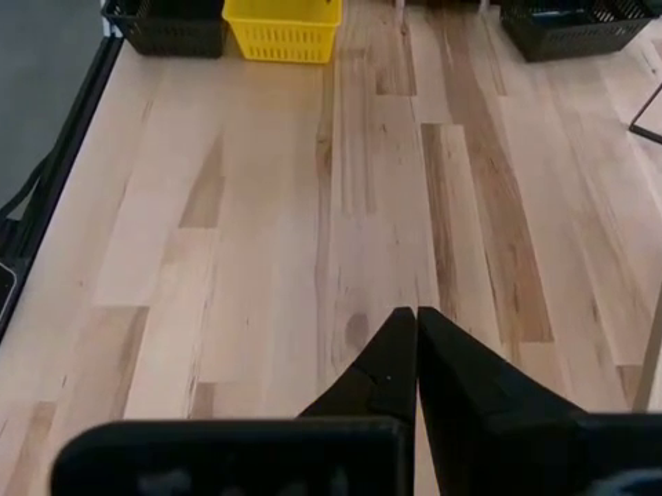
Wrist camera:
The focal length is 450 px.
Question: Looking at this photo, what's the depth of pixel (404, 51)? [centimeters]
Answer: Estimated at 51.1 centimeters.

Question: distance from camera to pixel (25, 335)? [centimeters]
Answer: Close to 34.6 centimeters.

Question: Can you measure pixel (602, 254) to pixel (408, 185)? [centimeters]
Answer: That's roughly 18.3 centimeters.

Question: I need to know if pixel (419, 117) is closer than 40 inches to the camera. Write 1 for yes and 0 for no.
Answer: 1

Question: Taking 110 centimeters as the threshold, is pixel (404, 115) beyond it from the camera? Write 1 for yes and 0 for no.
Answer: 0

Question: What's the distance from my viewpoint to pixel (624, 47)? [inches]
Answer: 19.9 inches, roughly.

